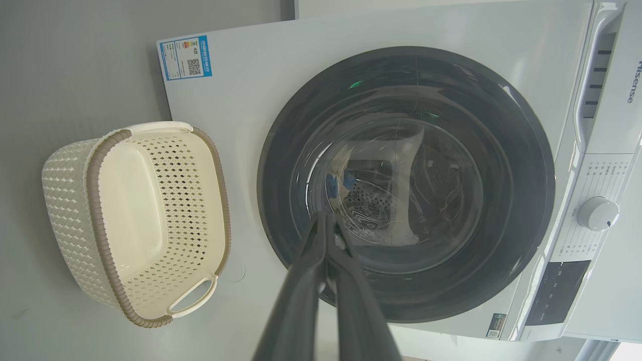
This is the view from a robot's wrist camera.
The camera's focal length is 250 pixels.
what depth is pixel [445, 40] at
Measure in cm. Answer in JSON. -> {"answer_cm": 28.0}
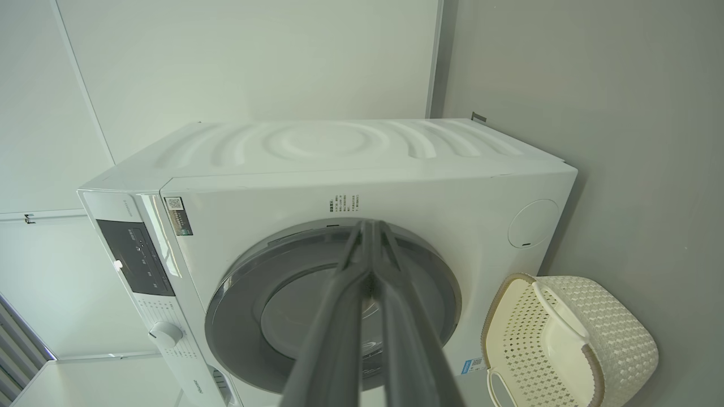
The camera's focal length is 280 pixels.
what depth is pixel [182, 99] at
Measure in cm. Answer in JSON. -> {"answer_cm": 81.2}
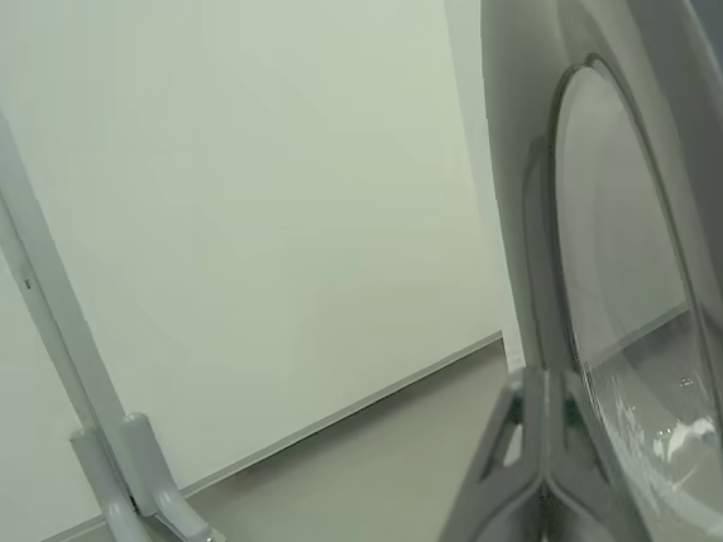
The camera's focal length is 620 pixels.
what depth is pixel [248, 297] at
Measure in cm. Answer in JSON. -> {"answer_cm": 104.3}
